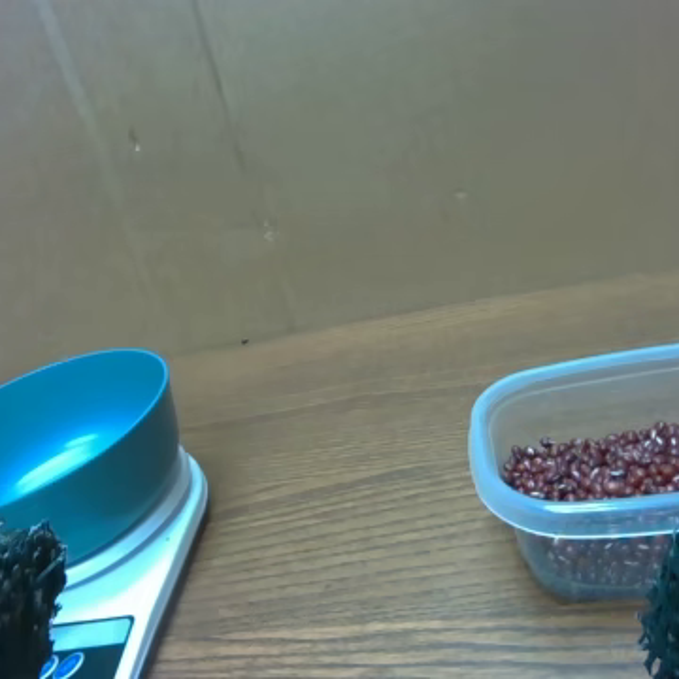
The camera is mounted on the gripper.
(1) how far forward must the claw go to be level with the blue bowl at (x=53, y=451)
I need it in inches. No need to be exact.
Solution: Approx. 11 inches.
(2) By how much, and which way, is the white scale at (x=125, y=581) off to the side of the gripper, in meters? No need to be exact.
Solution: That's 0.13 meters left.
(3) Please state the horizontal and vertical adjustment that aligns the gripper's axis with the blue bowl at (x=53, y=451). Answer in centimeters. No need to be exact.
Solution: You'd move 22 centimeters left and 18 centimeters down.
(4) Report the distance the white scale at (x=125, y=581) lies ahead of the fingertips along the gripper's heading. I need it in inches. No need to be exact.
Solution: Roughly 7 inches ahead of the tips.
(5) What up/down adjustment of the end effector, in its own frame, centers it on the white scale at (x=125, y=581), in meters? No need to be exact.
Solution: Shift 0.19 meters down.
